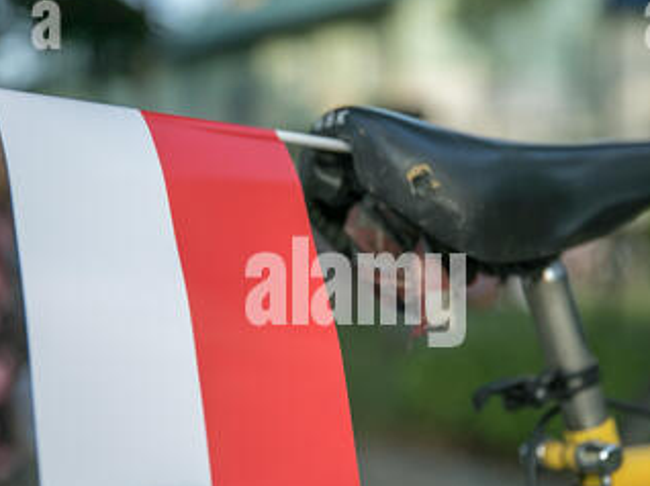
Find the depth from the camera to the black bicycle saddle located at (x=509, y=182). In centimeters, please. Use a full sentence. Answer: Measured from the camera, the black bicycle saddle located at (x=509, y=182) is 98.6 centimeters away.
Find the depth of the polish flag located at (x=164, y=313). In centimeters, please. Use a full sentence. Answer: Measured from the camera, the polish flag located at (x=164, y=313) is 87.1 centimeters away.
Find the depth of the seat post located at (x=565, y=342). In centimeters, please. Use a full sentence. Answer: Measured from the camera, the seat post located at (x=565, y=342) is 107.7 centimeters away.
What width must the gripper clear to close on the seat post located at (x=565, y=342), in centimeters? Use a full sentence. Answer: The estimated width of the seat post located at (x=565, y=342) is 3.0 centimeters.
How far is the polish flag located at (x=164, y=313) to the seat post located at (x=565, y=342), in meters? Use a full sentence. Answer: The polish flag located at (x=164, y=313) and the seat post located at (x=565, y=342) are 0.331 meters apart.
